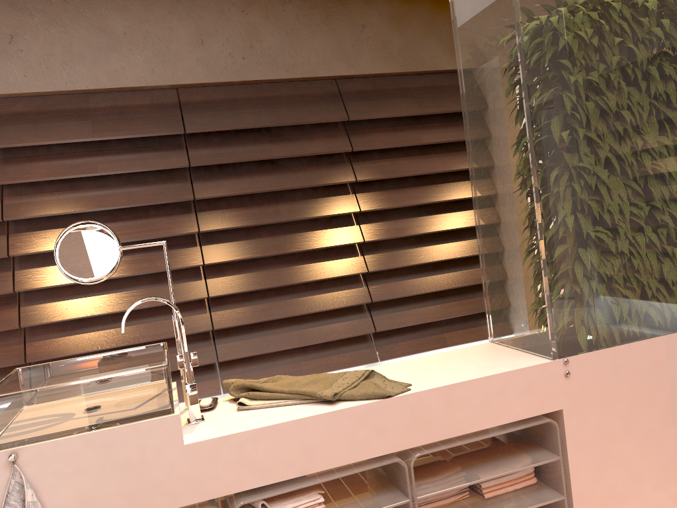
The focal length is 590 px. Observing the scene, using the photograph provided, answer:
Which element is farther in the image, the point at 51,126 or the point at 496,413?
the point at 51,126

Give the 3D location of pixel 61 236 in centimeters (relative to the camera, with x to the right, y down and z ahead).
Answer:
(-80, -5, 168)

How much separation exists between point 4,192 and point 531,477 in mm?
2898

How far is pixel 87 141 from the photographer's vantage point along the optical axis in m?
3.26

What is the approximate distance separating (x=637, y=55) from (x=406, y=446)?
137cm

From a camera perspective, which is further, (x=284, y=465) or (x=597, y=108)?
(x=597, y=108)

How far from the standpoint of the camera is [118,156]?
128 inches

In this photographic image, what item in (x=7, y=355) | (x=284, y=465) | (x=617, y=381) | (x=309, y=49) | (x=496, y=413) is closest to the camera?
(x=284, y=465)

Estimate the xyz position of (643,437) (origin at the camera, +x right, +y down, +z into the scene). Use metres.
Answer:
(0.96, 0.58, 1.85)

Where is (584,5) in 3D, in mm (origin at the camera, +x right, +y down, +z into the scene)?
(737, -743, 1755)

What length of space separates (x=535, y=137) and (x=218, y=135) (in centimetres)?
220

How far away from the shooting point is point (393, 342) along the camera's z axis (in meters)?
3.75

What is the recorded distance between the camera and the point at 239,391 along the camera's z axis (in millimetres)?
1741

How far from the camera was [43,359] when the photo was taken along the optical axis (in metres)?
3.12

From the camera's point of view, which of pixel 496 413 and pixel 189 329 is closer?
pixel 496 413

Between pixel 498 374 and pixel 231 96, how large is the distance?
8.11ft

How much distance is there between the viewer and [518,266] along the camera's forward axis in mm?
1840

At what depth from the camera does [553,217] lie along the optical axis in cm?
173

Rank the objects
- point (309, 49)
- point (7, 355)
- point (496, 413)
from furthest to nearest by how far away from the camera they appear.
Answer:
point (309, 49) > point (7, 355) > point (496, 413)

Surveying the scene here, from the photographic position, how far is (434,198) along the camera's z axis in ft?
12.4

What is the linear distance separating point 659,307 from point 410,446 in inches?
36.5

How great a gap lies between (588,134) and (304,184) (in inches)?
78.7

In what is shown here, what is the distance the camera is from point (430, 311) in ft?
12.5
